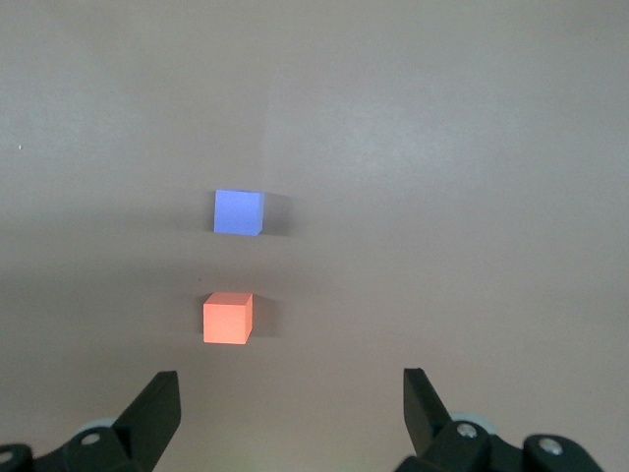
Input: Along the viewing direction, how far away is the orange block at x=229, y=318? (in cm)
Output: 55.9 cm
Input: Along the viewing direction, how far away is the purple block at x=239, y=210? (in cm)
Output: 52.9 cm
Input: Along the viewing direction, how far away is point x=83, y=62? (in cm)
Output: 55.1 cm
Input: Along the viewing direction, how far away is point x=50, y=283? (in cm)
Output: 61.1 cm
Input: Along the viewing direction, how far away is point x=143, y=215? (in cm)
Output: 59.0 cm
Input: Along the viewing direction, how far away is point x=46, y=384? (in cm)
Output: 64.3 cm
